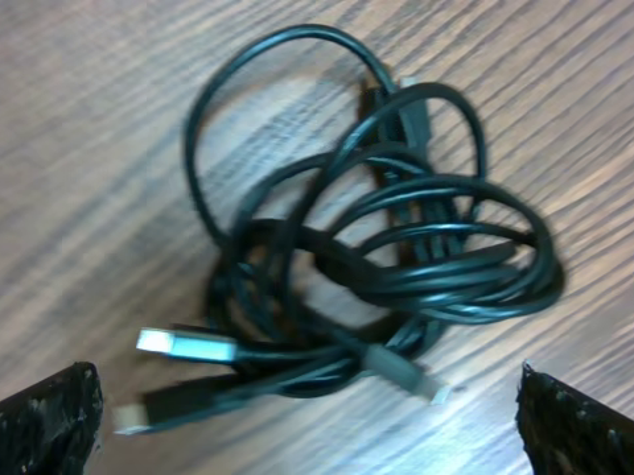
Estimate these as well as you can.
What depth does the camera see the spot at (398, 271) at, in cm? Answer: 12.0
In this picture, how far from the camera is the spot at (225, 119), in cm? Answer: 17.4
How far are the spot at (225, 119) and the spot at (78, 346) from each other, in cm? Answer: 10.6
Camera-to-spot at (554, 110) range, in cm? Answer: 19.3
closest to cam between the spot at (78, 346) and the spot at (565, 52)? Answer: spot at (78, 346)
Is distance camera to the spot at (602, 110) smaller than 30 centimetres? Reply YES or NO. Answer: YES
